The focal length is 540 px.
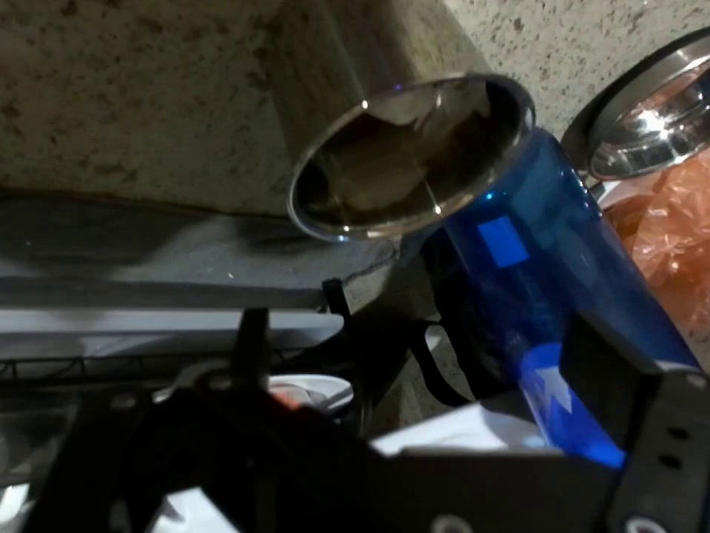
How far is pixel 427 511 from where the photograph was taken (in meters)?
0.074

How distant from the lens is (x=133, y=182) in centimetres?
28.7

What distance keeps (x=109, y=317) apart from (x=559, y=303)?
10.36 inches

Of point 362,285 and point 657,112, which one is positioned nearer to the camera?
point 657,112

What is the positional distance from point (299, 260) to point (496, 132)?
0.218m

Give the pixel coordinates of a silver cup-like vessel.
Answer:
(411, 158)

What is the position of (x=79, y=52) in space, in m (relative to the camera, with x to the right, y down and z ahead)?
(-0.111, -0.086, 0.212)

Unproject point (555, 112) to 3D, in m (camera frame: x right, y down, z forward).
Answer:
(0.128, -0.099, 0.362)

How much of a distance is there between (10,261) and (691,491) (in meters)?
0.322

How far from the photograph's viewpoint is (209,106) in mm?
259

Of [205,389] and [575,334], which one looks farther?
[575,334]

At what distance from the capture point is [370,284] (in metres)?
0.530

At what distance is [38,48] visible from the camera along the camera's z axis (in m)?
0.205

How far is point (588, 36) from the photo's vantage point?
1.006 ft

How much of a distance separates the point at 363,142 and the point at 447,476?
202mm

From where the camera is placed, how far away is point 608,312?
31.5 centimetres

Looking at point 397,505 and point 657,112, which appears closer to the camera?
point 397,505

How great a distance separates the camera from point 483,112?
235 mm
